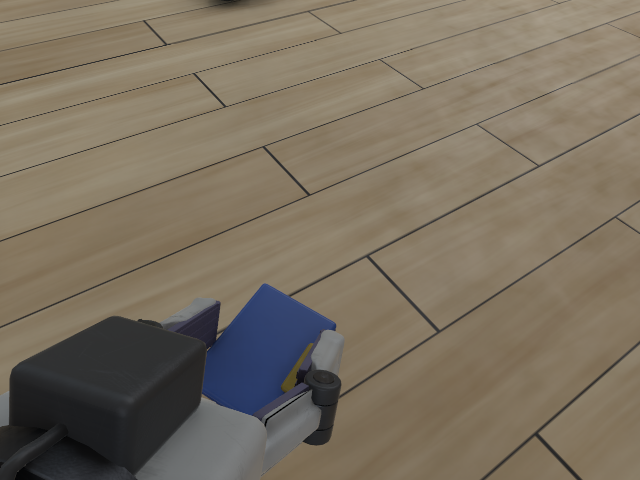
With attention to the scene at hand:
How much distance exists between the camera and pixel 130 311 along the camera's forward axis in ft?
1.30

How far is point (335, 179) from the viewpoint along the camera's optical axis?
52.0 centimetres

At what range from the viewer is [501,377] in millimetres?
368

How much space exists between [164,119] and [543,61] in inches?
22.71

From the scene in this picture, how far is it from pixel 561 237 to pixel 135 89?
0.56m

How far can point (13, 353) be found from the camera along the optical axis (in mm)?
366

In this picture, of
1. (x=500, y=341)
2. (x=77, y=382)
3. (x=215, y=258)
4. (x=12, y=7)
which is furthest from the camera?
(x=12, y=7)

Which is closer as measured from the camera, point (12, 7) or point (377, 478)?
point (377, 478)

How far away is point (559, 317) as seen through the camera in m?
0.41

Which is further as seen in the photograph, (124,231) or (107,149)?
(107,149)

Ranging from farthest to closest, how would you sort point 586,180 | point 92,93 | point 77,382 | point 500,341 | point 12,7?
point 12,7 > point 92,93 > point 586,180 > point 500,341 > point 77,382

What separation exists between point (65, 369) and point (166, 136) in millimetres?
499

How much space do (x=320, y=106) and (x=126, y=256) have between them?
0.32 meters

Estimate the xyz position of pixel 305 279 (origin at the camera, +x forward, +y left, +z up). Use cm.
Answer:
(42.5, 1.3, -3.6)

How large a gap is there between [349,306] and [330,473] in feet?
0.45

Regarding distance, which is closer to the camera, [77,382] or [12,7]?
[77,382]

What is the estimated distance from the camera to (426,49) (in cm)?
74.0

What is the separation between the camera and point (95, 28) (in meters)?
0.74

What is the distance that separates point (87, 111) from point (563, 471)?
62.4 centimetres

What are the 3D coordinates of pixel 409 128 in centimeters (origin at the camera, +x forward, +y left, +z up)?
(59.2, -11.4, 14.2)

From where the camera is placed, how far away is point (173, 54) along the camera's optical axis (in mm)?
697

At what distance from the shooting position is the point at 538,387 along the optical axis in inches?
14.31

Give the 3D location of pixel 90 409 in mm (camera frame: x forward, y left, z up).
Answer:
(98, 48, -36)
